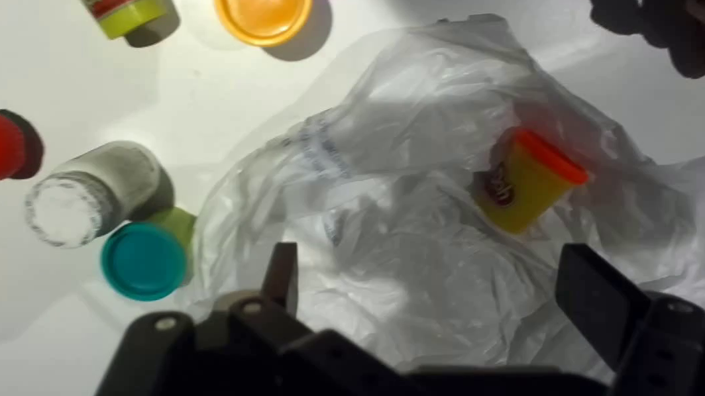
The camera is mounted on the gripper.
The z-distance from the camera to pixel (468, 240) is 34.2 centimetres.
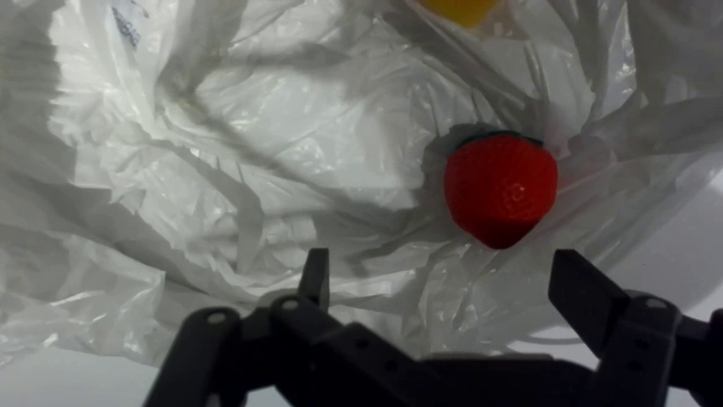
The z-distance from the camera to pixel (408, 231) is 19.9 centimetres.
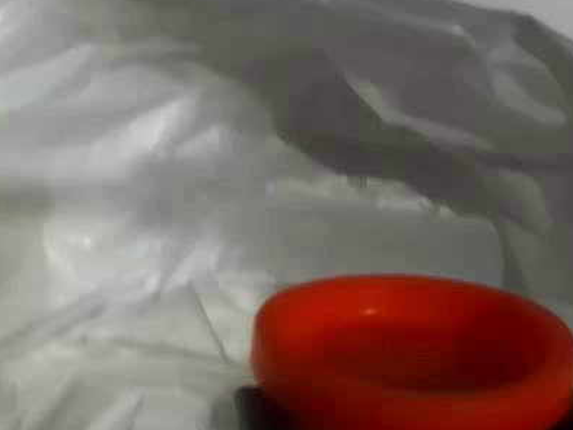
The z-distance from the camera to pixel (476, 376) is 17.4 centimetres.
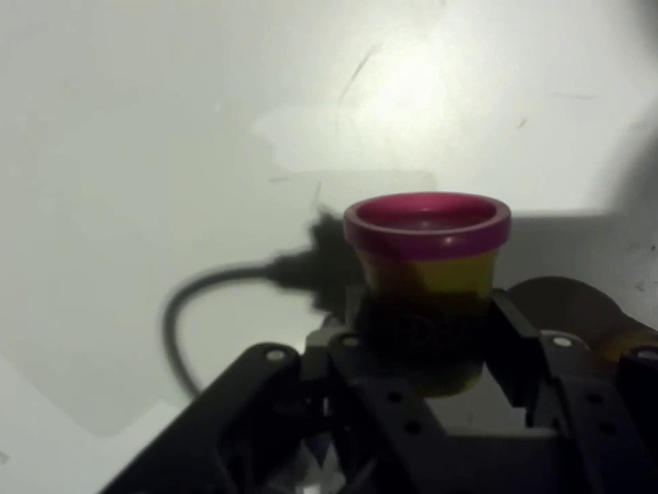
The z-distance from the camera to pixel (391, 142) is 19.4 centimetres.
